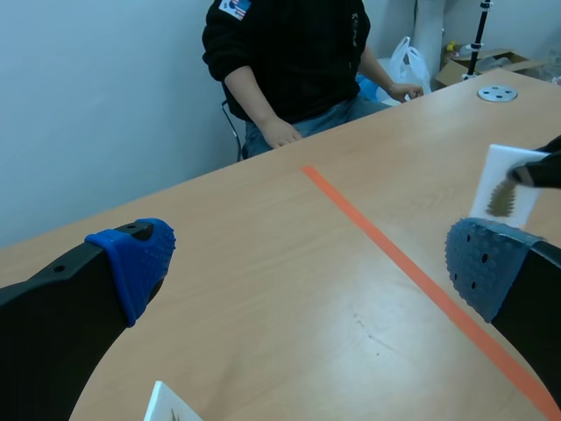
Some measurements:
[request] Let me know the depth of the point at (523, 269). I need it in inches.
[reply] 3.1
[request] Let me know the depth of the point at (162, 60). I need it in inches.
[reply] 35.6
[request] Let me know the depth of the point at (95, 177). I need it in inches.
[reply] 36.4
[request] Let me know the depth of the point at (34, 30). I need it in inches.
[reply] 28.2
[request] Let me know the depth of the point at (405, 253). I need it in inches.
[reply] 17.6
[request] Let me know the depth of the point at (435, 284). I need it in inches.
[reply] 16.0
